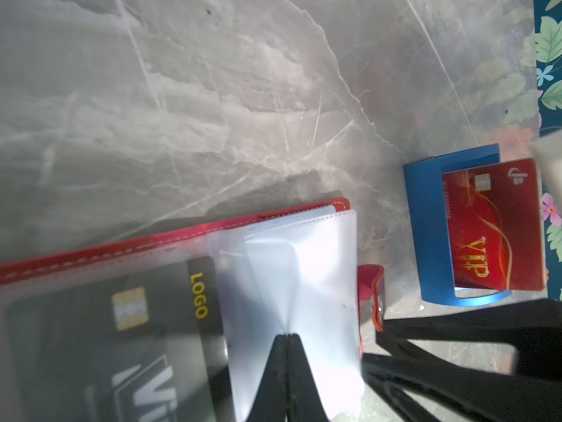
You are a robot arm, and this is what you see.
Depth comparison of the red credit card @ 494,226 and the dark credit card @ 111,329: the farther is the red credit card.
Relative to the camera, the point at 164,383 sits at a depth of 7.9 cm.
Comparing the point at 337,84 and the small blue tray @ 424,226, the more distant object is the small blue tray @ 424,226.
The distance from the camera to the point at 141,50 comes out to 8.7 cm.
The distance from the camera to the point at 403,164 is 17.6 cm.
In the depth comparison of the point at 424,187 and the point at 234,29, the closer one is the point at 234,29.
